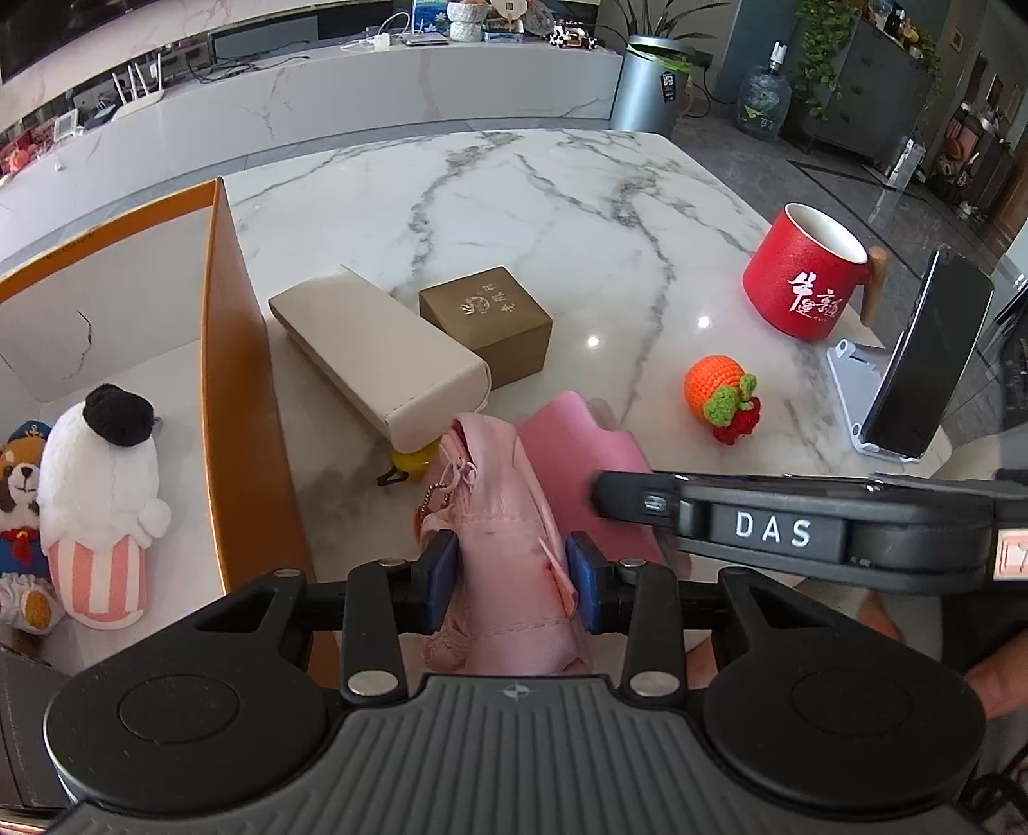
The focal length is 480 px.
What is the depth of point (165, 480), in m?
0.224
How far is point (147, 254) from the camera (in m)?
0.211
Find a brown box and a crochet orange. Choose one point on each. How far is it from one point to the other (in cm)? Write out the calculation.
Brown box: at (489, 322), depth: about 25.8 cm
Crochet orange: at (723, 395), depth: about 25.4 cm
Difference across the image: about 13.8 cm
Depth difference = 25.8 - 25.4 = 0.4 cm
Distance = sqrt(difference across the image^2 + depth difference^2) = sqrt(13.8^2 + 0.4^2) = 13.8 cm
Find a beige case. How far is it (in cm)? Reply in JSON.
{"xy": [380, 360], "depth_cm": 22.7}
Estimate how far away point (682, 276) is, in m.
0.381
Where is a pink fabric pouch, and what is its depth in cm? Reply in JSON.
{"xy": [498, 514], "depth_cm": 14.6}
